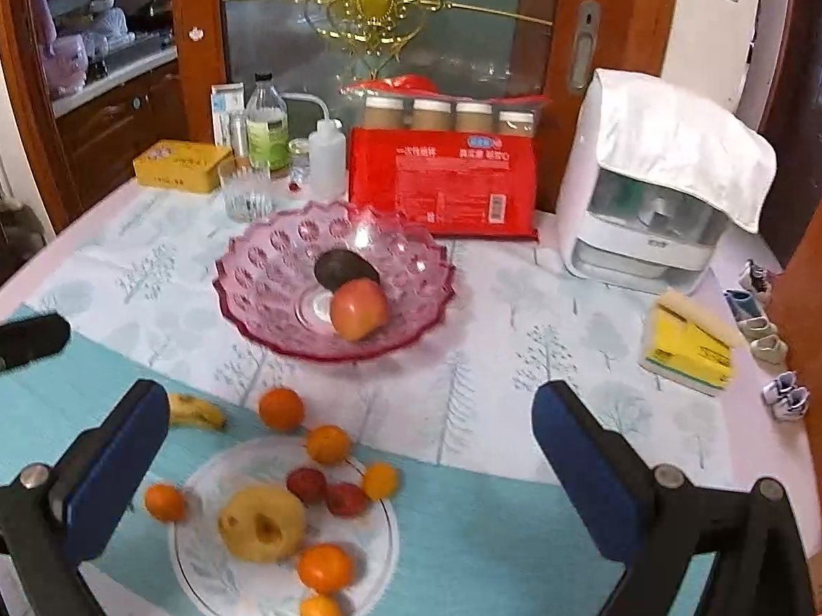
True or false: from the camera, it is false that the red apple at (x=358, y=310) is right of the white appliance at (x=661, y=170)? true
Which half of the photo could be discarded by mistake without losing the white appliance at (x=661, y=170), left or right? left
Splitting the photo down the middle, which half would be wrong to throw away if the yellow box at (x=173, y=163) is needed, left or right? left
